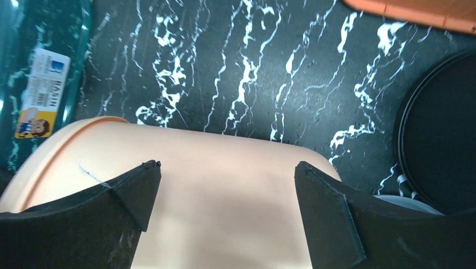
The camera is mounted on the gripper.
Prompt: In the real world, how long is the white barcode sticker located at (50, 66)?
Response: The real-world length of the white barcode sticker located at (50, 66) comes to approximately 0.122 meters.

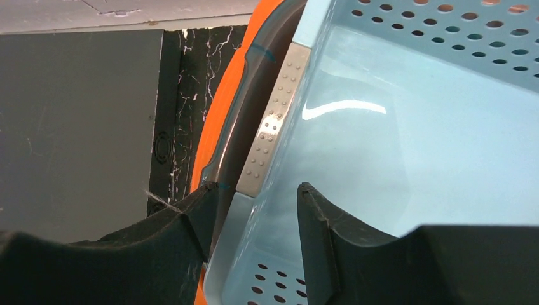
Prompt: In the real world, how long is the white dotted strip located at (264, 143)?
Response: The real-world length of the white dotted strip located at (264, 143) comes to approximately 0.083 meters.

